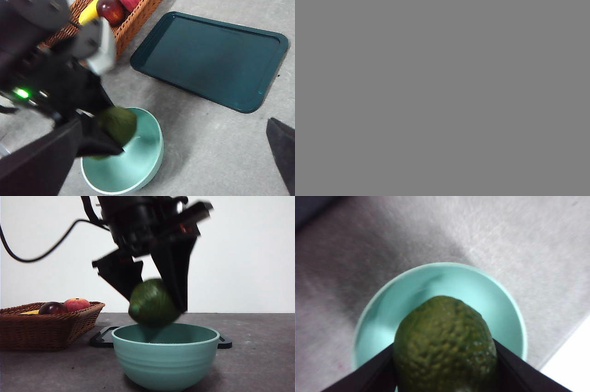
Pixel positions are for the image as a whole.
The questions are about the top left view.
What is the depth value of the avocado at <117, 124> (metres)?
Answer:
0.294 m
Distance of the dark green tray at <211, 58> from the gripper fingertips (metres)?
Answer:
0.345 m
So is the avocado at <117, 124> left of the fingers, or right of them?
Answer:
left
